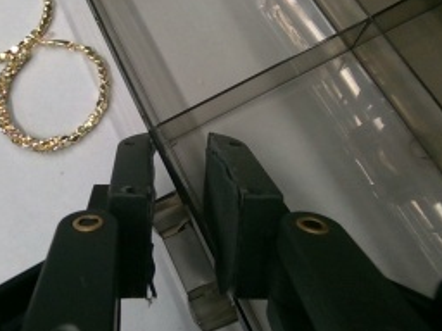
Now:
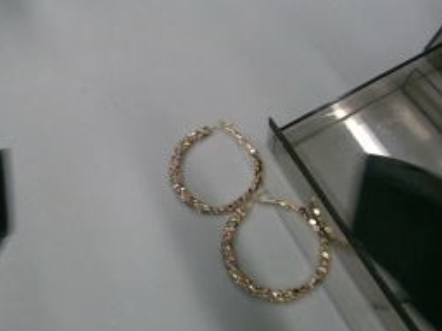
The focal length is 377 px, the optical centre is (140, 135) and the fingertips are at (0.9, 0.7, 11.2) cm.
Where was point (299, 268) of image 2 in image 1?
[76, 113]
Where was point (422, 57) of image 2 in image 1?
out of view
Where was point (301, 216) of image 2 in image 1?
[85, 55]
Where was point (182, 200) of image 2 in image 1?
out of view
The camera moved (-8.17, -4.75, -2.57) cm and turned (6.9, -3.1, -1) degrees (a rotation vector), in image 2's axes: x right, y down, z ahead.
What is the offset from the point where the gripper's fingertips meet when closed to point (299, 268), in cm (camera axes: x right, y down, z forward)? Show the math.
In image 1: (76, 113)
Lens distortion: small
With the camera's turn undone = (76, 113) rotated by (-6.9, 3.1, 1) degrees = (97, 158)
Parallax in x = 97 - 299 = -202 px
Pixels from centre = 97 - 140 = -43 px
Depth = (focal length * move right - pixels from centre * move ahead) / parallax = (377 * (-8.17) - (-43) * (-2.57)) / (-202) = (-3080.09 - 110.51) / (-202) = -3190.6 / (-202) = 15.8 cm
Right of the camera = (x - centre x) * depth / focal length = (299 - 140) * 15.8 / 377 = 6.7 cm
Down from the camera = (y - centre y) * depth / focal length = (268 - 135) * 15.8 / 377 = 5.6 cm
From the fingertips = (right, down, depth) - fingertips = (6.7, 5.6, 15.8) - (0.9, 0.7, 11.2) = (5.8, 4.9, 4.6) cm
Is that point where the fingertips would close? no
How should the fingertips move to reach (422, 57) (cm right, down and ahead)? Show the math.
In image 1: out of view, so can't triangulate
Depth: about 16.6 cm
Right of the camera = (x - centre x) * depth / focal length = (422 - 140) * 16.6 / 377 = 12.4 cm
Down from the camera = (y - centre y) * depth / focal length = (57 - 135) * 16.6 / 377 = -3.4 cm
From the fingertips = (right, down, depth) - fingertips = (12.4, -3.4, 16.6) - (0.9, 0.7, 11.2) = (11.5, -4.1, 5.4) cm
Is that point where the fingertips would close? no
